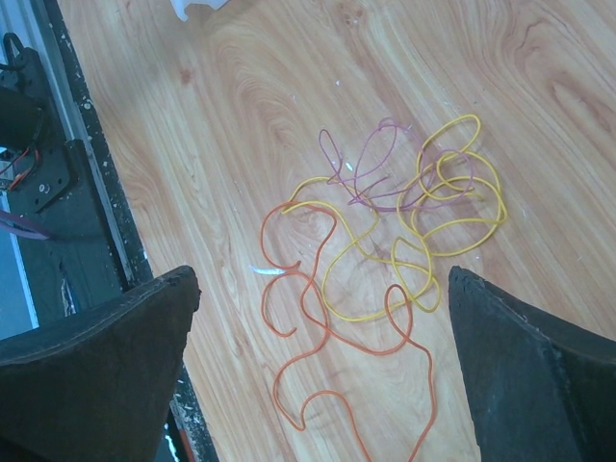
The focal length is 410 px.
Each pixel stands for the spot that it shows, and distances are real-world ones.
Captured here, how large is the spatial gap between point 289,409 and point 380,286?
0.12 m

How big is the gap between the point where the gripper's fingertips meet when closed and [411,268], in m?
0.15

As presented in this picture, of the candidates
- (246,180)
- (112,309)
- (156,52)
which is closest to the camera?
(112,309)

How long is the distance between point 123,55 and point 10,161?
0.20 meters

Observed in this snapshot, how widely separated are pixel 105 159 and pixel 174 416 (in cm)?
26.7

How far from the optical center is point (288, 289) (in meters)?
0.33

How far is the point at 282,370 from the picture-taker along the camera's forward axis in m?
0.32

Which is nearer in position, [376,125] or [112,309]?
[112,309]

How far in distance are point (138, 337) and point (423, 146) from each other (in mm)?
237

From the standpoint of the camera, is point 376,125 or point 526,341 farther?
point 376,125

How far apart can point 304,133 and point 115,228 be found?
225 millimetres

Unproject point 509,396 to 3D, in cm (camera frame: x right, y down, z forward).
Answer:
(4.6, 3.7, 9.0)

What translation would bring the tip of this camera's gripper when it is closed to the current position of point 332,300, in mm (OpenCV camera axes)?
(15, 35, 161)

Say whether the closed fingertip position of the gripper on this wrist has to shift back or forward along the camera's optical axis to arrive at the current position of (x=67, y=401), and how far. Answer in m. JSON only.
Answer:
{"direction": "back", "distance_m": 0.067}

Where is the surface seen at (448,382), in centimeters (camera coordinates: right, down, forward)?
(9.3, 10.0, 26.7)

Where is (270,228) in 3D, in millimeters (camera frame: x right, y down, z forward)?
(-30, -2, 341)

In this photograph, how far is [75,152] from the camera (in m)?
0.46

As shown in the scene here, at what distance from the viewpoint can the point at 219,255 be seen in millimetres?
362

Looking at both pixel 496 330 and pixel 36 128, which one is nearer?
pixel 496 330

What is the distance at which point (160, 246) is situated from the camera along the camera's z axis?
0.39 m

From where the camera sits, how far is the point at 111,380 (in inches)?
3.81

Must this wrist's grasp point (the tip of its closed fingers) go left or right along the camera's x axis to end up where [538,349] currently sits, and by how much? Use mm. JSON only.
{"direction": "right", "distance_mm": 40}

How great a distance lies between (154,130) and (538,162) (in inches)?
13.47

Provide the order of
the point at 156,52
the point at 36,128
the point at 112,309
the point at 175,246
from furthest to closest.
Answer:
1. the point at 36,128
2. the point at 156,52
3. the point at 175,246
4. the point at 112,309

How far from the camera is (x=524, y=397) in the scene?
0.08 m

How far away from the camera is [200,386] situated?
356 millimetres

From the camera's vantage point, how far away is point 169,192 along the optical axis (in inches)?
15.59
